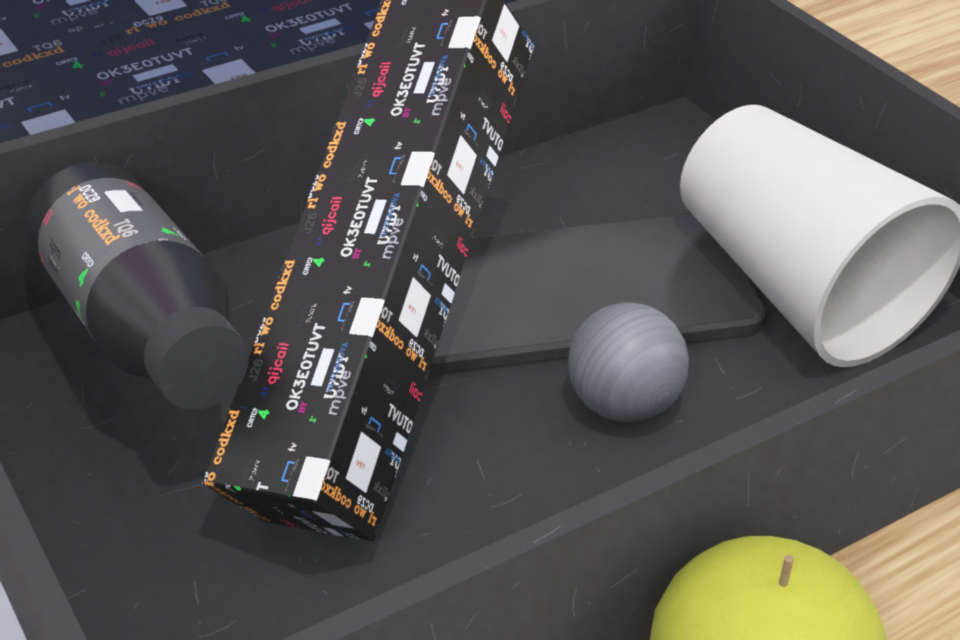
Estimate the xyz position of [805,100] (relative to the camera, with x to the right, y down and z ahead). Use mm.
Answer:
(140, -95, 612)

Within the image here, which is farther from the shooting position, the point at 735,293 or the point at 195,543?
the point at 735,293

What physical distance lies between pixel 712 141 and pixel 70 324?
260 millimetres

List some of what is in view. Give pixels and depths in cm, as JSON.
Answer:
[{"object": "phone", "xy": [583, 275], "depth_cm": 56.6}, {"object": "cup", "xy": [815, 225], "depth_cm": 50.5}]

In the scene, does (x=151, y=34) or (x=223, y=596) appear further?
(x=151, y=34)

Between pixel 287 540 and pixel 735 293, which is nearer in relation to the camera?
pixel 287 540

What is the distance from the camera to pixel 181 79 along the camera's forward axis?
2.412 metres

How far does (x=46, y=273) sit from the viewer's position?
55.0cm

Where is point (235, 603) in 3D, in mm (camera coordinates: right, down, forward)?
(-77, 89, 448)

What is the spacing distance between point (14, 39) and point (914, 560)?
2327 millimetres

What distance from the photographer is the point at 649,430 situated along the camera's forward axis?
0.510 metres

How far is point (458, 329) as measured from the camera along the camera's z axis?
53.9cm

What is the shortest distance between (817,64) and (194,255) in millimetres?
283

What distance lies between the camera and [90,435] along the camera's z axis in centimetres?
50.4

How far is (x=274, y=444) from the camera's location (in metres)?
0.438

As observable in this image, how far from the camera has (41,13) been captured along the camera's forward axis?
2582 mm

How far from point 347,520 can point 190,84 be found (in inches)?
81.30

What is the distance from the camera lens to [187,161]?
1.823 ft
